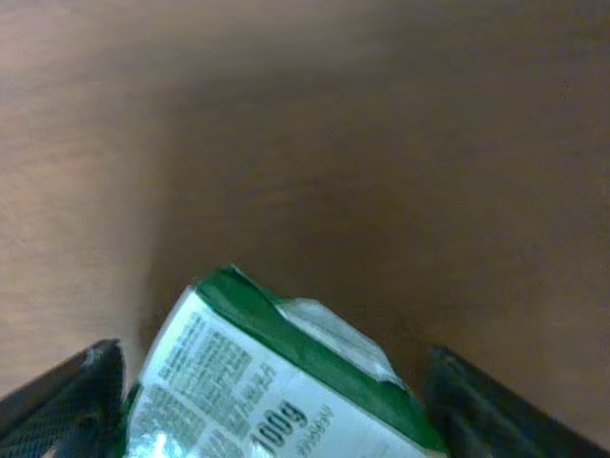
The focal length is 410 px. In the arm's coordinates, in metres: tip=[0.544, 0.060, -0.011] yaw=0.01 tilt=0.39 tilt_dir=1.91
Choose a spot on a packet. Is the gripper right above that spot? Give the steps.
Packet: pixel (273, 374)
Going straight down, the gripper lands at: (268, 378)
Gap right in the image: about 0.004 m
Gap up in the image: about 0.010 m
Image right, in the arm's axes = (cos(yaw), sin(yaw)) = (cos(0.01), sin(0.01)) = (1.000, 0.010)
Image up, in the arm's axes = (-sin(yaw), cos(yaw)) = (-0.010, 1.000)
Move = gap right * image right + gap up * image up = 0.004 * (1.000, 0.010) + 0.010 * (-0.010, 1.000) = (0.004, 0.010) m
New position = tip + move = (0.544, 0.060) + (0.004, 0.010) = (0.548, 0.070) m
Length of the move = sqrt(0.004^2 + 0.010^2) = 0.011 m
Lined up (within 0.02 m)? 0.011 < 0.02, so yes
